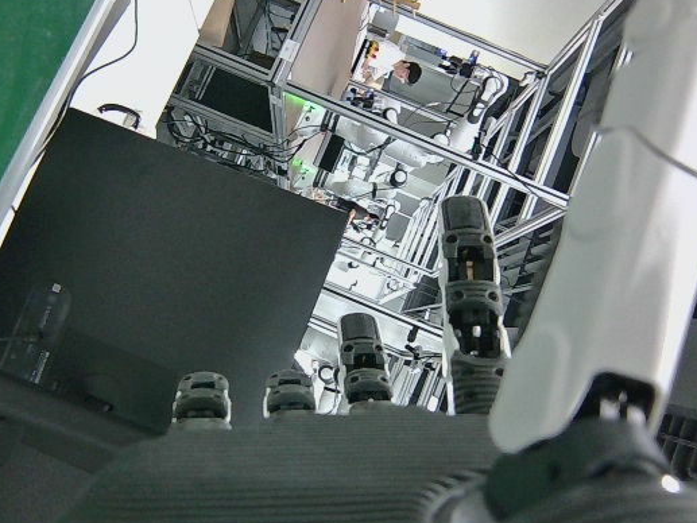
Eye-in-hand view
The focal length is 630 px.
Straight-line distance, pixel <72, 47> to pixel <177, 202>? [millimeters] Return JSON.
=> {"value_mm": 377}
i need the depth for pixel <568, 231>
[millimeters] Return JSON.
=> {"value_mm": 83}
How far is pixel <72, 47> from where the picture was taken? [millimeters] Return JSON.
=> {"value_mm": 249}
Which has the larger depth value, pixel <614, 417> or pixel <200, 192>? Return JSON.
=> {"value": "pixel <200, 192>"}
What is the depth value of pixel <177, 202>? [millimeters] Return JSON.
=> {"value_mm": 620}
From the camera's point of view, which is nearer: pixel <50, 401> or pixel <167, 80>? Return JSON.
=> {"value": "pixel <50, 401>"}
